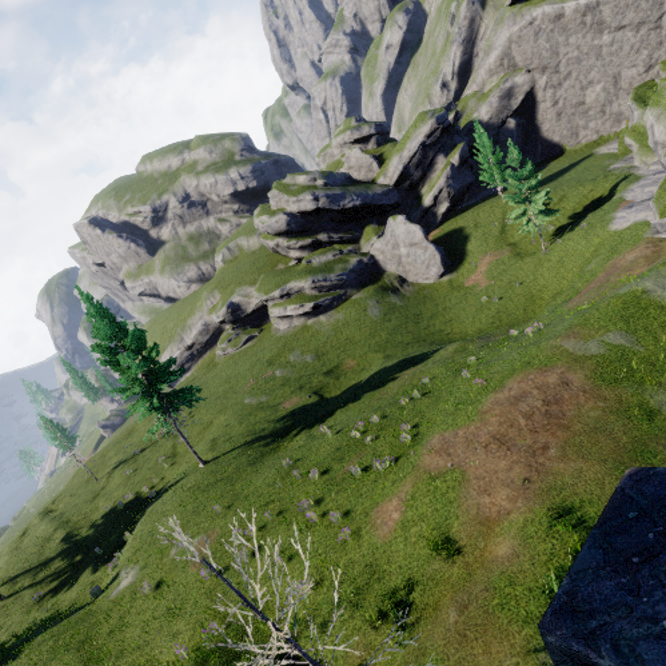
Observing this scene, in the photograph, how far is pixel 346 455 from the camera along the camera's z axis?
2437 centimetres

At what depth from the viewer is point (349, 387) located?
122 feet

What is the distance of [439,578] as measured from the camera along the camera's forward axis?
47.4 feet

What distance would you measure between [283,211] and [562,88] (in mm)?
39228

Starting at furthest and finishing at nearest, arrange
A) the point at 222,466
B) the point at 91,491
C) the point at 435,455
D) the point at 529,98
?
the point at 529,98 > the point at 91,491 > the point at 222,466 > the point at 435,455

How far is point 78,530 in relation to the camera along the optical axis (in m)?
34.8

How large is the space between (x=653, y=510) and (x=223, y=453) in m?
33.0

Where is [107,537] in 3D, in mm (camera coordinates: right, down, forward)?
(-17343, 15652, 31957)

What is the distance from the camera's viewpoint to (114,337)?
28429 millimetres

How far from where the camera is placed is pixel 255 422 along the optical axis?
36.3 m

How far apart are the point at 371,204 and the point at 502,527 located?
46707mm

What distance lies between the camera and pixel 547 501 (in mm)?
14216

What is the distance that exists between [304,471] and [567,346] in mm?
15365

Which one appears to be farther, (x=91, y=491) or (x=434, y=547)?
(x=91, y=491)

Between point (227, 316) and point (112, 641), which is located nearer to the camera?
point (112, 641)

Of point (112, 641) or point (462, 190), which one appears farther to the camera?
point (462, 190)

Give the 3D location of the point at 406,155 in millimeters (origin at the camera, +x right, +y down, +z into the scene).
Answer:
(9242, -22650, 55220)

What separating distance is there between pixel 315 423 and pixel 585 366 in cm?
1898

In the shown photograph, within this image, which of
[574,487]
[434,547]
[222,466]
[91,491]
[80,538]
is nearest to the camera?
[574,487]

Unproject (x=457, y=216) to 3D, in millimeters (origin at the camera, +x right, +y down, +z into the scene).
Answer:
(16323, -15375, 57436)

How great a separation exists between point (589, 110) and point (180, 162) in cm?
6514

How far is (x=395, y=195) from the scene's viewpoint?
56680 millimetres

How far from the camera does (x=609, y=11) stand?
4828 cm
